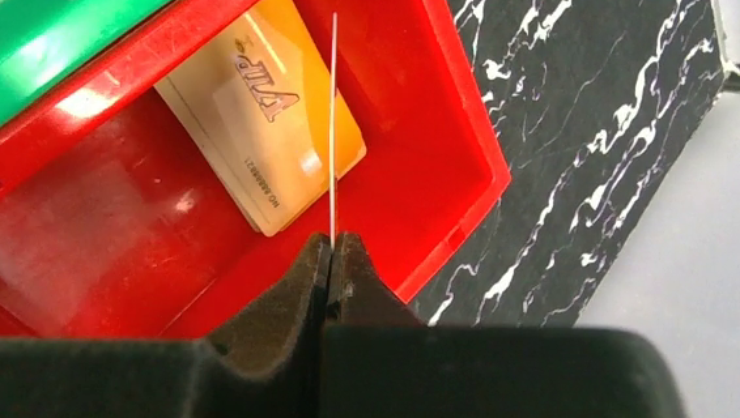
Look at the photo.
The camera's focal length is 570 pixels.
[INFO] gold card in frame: yes
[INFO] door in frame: no
